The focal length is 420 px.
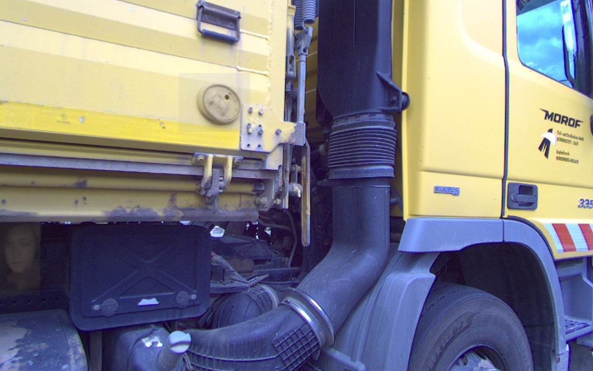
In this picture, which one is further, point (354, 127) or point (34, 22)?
point (354, 127)

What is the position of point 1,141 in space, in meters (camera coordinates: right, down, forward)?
(-0.82, -0.12, 1.10)

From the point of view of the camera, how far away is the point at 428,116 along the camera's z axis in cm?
151

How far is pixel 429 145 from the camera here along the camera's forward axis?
1.50 meters

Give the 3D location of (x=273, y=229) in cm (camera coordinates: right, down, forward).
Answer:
(-15, 27, 270)

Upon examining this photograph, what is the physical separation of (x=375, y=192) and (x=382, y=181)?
117 millimetres

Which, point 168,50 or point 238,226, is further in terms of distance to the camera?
point 238,226

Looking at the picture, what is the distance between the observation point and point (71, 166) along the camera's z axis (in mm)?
1008

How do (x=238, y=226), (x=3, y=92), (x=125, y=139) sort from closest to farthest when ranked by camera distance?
(x=3, y=92) → (x=125, y=139) → (x=238, y=226)

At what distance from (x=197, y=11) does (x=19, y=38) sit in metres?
0.52

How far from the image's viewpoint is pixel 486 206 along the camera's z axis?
5.94 feet

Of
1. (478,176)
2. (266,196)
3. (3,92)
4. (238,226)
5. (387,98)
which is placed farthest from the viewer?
(238,226)

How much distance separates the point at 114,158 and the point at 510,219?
1.76m

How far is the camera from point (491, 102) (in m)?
1.84

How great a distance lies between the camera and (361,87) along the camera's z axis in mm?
1697

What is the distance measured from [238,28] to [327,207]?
33.6 inches

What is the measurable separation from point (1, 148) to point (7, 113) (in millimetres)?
93

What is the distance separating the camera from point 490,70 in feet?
6.01

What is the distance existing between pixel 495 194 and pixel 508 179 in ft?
0.74

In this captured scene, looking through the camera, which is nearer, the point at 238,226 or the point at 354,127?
the point at 354,127

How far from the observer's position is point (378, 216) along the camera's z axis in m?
1.95

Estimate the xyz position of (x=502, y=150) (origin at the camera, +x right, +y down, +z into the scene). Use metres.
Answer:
(0.93, -0.15, 2.01)

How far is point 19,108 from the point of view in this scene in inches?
44.1
